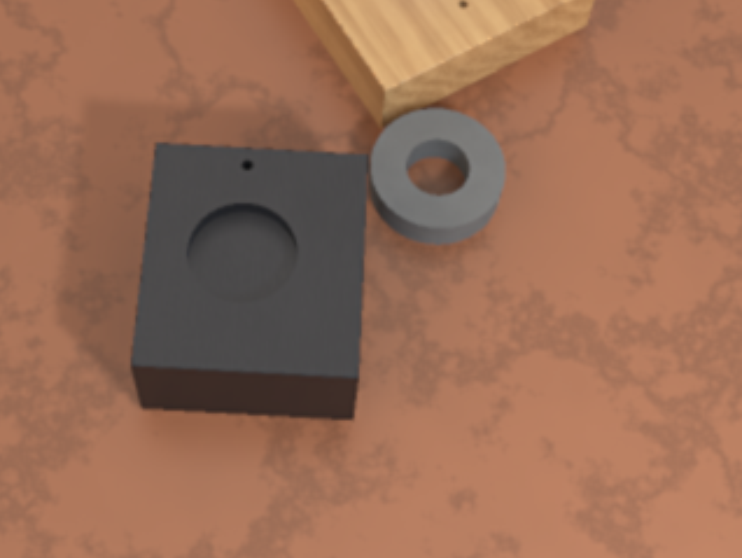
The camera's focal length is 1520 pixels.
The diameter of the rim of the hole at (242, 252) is 50 mm.
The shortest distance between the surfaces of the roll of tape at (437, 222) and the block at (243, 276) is 6 mm.
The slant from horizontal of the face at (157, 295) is 0°.
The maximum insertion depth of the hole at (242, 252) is 9 mm.
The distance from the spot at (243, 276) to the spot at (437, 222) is 107 mm.
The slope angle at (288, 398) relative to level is 90°.
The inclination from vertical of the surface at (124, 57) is 90°.
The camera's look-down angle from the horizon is 66°.
